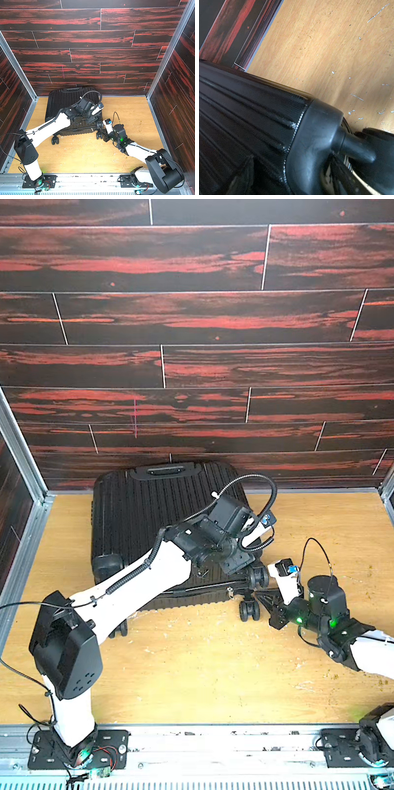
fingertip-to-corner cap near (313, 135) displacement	20 millimetres to the right, 27 millimetres up, 2 millimetres back.
